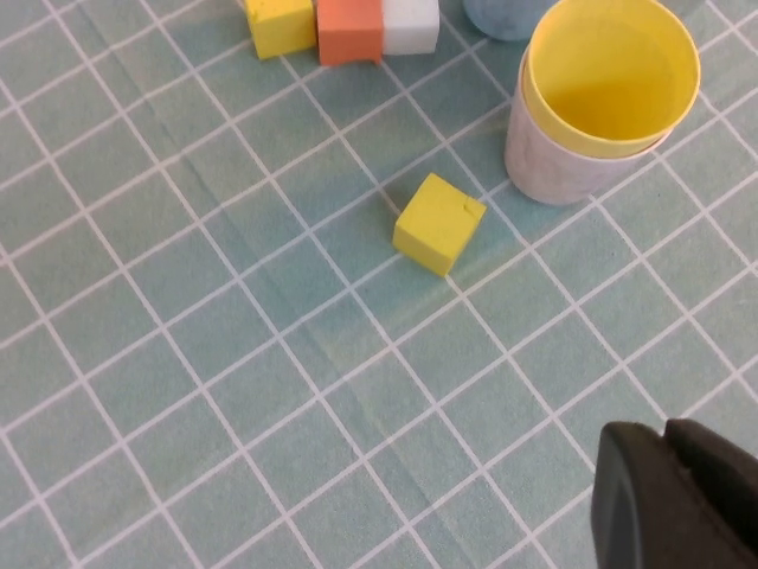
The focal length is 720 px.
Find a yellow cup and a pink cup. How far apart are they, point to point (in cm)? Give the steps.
Yellow cup: at (610, 77), depth ~ 37.4 cm
Pink cup: at (556, 177), depth ~ 36.3 cm
Offset across the image ~ 6.1 cm
Depth offset = 37.4 - 36.3 = 1.1 cm
Total distance = sqrt(offset across the image**2 + depth offset**2) = sqrt(6.1**2 + 1.1**2) = 6.2 cm
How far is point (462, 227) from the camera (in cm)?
37.2
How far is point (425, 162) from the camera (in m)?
0.42
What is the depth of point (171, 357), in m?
0.39
